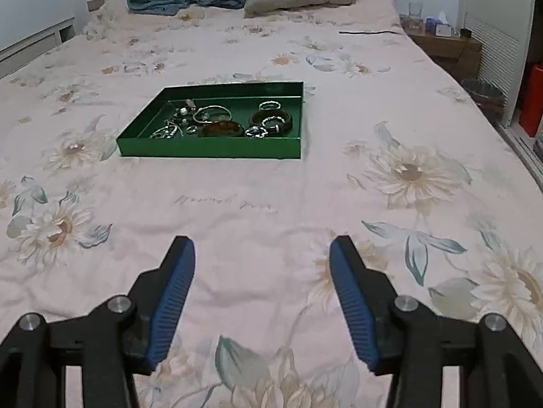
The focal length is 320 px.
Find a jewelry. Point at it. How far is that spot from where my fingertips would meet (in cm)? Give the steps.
Where the fingertips would meet: pixel (266, 245), depth ≈ 12.9 cm
Jewelry: pixel (199, 115), depth ≈ 58.8 cm
Ahead = object depth − fingertip depth = 58.8 − 12.9 = 45.9 cm
Right of the fingertips ≈ -12.2 cm
Down from the fingertips ≈ -11.4 cm
Distance = √(ahead² + right² + down²) = √(45.9² + (-12.2)² + (-11.4)²) = 48.8 cm
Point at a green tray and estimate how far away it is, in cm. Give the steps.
Position in the image: (242, 99)
Opposite edges: (132, 120), (301, 120)
Apparent size = 301 − 132 = 169 px
Physical size ≈ 30.8 cm
Depth = focal length × physical size ÷ apparent size = 320 × 30.8 ÷ 169 = 58.3 cm
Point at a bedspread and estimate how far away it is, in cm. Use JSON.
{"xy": [46, 221], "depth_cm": 37.0}
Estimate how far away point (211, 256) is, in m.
0.325
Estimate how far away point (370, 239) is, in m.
0.321
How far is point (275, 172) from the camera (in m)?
0.434
